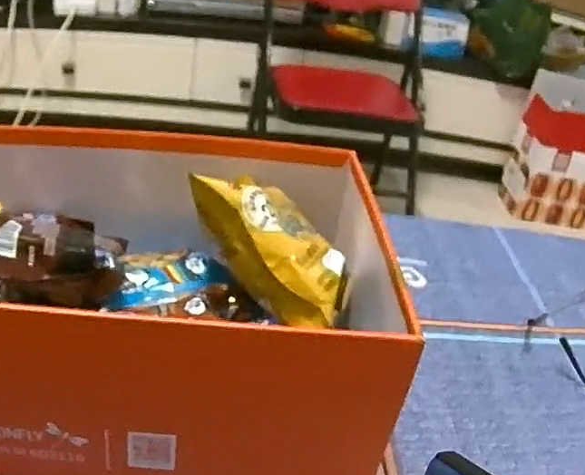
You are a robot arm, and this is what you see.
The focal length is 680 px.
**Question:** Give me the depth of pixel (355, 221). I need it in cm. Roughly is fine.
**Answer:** 37

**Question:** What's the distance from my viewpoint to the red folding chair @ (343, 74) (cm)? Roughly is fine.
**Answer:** 134

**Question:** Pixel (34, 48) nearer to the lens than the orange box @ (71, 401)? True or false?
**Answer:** false

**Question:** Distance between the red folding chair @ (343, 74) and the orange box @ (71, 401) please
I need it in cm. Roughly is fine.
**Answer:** 117

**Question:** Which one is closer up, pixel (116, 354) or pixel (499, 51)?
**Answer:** pixel (116, 354)

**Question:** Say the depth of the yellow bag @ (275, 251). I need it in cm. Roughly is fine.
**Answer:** 29

